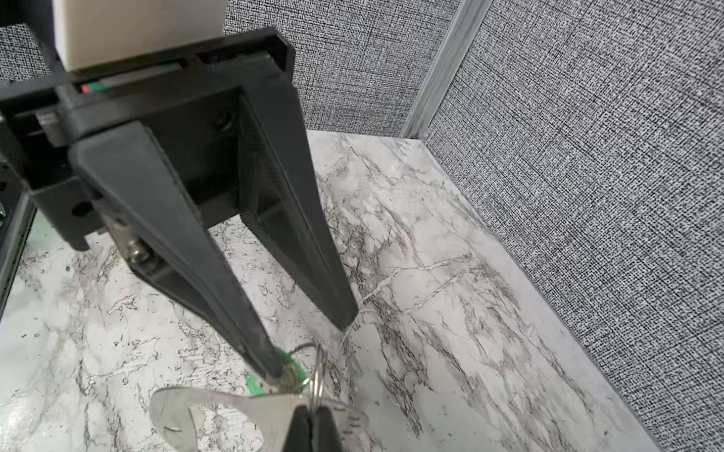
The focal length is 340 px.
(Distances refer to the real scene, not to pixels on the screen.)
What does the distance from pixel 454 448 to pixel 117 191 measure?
39.5 cm

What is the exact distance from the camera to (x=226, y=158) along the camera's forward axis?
0.434 feet

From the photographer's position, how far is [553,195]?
629mm

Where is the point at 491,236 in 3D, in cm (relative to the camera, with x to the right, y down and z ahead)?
(23.3, 1.8, 66.6)

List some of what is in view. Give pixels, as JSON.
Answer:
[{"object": "green key", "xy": [262, 387]}]

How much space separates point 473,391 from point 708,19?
19.58 inches

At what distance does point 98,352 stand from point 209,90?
313 millimetres

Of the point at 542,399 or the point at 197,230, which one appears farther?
the point at 542,399

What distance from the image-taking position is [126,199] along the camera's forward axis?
0.085m

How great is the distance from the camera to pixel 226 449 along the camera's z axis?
282 mm

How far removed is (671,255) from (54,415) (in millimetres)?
711

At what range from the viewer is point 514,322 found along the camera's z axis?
20.90 inches

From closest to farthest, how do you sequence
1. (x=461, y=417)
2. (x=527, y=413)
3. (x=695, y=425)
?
(x=461, y=417) → (x=527, y=413) → (x=695, y=425)

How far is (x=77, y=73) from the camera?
0.303ft

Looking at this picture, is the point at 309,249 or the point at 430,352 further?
the point at 430,352

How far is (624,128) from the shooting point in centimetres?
54.5

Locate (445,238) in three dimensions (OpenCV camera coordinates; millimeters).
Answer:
(138, 20, 612)

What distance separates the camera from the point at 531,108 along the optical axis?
0.659 metres
